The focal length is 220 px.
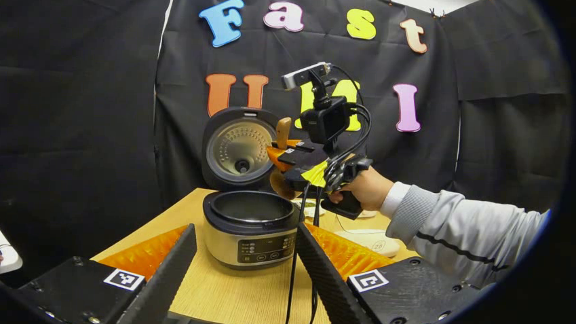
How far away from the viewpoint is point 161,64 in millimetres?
854

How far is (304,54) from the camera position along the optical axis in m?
0.95

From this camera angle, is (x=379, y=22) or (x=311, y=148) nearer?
(x=311, y=148)

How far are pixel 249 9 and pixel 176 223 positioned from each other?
3.929 feet

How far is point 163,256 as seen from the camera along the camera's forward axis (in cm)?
9.5

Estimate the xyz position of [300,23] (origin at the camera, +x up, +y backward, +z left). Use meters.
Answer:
(0.811, -0.919, -0.095)

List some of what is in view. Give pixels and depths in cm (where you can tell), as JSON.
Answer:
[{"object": "white flat dish", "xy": [371, 240]}, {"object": "grey sleeve", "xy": [461, 226]}, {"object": "wooden table", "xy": [228, 294], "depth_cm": 32.8}, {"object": "rice cooker", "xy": [252, 237], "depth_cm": 37.8}]

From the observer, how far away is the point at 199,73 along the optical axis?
2.998ft

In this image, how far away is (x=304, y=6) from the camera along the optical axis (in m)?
0.90

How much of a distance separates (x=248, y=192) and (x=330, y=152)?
1.006 feet

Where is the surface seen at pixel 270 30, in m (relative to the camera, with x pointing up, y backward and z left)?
(0.761, -0.919, 0.067)

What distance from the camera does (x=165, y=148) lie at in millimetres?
959

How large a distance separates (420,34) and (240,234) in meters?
1.45

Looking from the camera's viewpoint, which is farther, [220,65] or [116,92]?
[220,65]

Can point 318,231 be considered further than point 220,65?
No

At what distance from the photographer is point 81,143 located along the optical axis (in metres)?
0.53

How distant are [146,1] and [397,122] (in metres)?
1.44

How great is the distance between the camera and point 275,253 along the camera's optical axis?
1.374 feet
